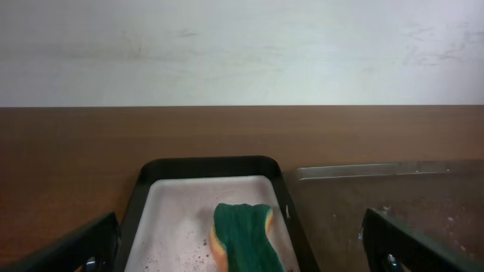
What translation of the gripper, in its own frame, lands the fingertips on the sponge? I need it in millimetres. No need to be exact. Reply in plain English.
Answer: 2 mm to the right, 129 mm down and 88 mm forward in the hand's frame.
